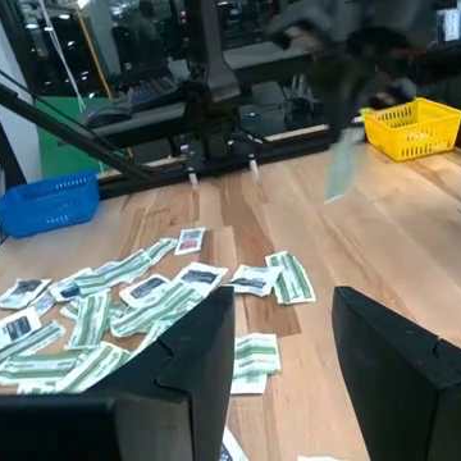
Say the green-and-white strip packet near (27, 369) slides left. Does it end up farther from the gripper? Yes or no?
Yes.

Does the green-striped bandage packet near (50, 333) appear to the right of the jaws? Yes or no?
No.

